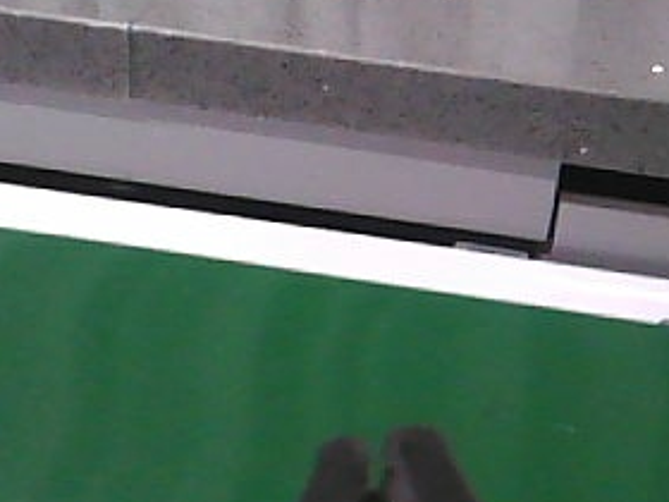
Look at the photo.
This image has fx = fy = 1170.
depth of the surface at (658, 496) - 325mm.
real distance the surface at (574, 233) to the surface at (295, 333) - 260mm.
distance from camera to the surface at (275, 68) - 573mm.
